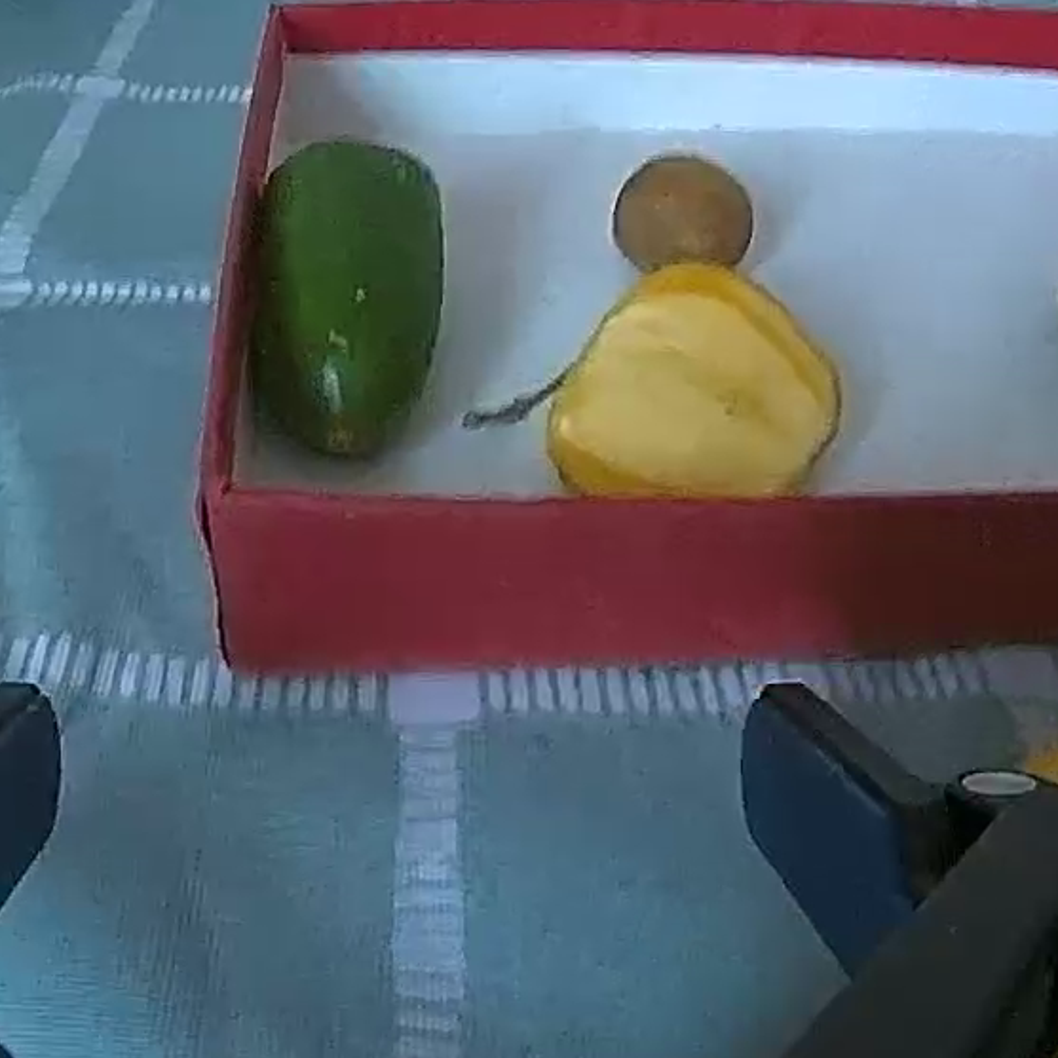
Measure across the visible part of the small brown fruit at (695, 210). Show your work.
True size: about 2.8 cm
Edge pixels: (611, 216), (753, 207)
Size in the image = sqrt((753 - 611)^2 + (216 - 207)^2) = 142 px
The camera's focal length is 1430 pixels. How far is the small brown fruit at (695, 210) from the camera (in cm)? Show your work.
Depth = focal length * true size / size in the image = 1430 * 2.8 / 142 = 28.2 cm
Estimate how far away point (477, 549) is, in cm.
18.6
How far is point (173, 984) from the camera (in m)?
0.156
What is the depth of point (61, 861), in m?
0.171
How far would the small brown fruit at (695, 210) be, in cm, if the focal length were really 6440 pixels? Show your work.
Depth = focal length * true size / size in the image = 6440 * 2.8 / 142 = 127.0 cm
